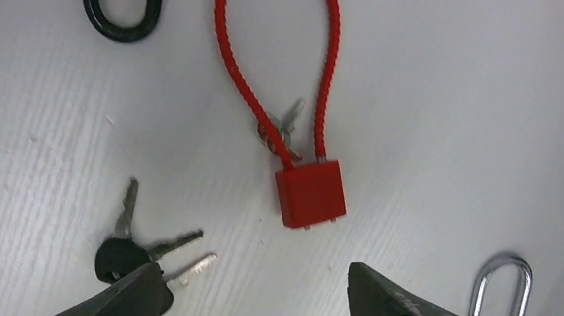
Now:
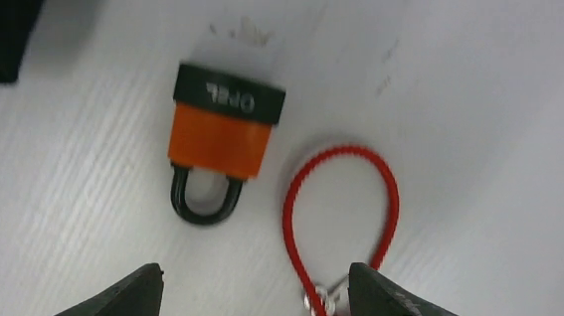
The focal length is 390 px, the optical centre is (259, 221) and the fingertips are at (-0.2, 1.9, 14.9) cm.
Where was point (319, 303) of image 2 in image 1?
[277, 137]
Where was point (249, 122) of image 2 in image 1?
out of view
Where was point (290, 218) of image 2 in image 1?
[225, 30]
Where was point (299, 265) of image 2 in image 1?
[248, 93]
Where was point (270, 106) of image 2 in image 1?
out of view
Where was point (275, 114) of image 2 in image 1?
out of view
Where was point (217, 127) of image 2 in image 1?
out of view
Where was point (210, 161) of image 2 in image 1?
out of view
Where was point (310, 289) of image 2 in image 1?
[265, 122]
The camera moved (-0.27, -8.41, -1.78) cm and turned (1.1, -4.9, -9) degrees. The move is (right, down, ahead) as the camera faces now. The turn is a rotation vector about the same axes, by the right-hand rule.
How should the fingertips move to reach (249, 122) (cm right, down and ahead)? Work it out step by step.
In image 1: out of view, so can't triangulate
Depth by eye ≈ 16.6 cm
Right of the camera = (x − centre x) × depth / focal length = (249 − 259) × 16.6 / 390 = -0.4 cm
Down from the camera = (y − centre y) × depth / focal length = (122 − 221) × 16.6 / 390 = -4.2 cm
Offset = (right, down, depth) − fingertips = (-0.4, -4.2, 16.6) − (-0.2, 1.9, 14.9) = (-0.2, -6.1, 1.7) cm
Would closing now pinch that exact spot? no
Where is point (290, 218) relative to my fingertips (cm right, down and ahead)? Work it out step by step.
In image 1: (225, 30)
Lens distortion: small
Without the rotation = (225, 30) rotated by (-1.1, 4.9, 9) degrees = (288, 39)
Parallax in y = 39 − 218 = -179 px
Pixels from centre = 39 − 221 = -182 px
Depth = (focal length × move down − pixels from centre × move ahead) / parallax = (390 × (-8.41) − (-182) × (-1.78)) / (-179) = (-3279.9 − 323.96) / (-179) = -3603.86 / (-179) = 20.1 cm
Right of the camera = (x − centre x) × depth / focal length = (290 − 259) × 20.1 / 390 = 1.6 cm
Down from the camera = (y − centre y) × depth / focal length = (218 − 221) × 20.1 / 390 = -0.2 cm
Offset = (right, down, depth) − fingertips = (1.6, -0.2, 20.1) − (-0.2, 1.9, 14.9) = (1.8, -2.1, 5.2) cm
Would closing now pinch that exact spot? no
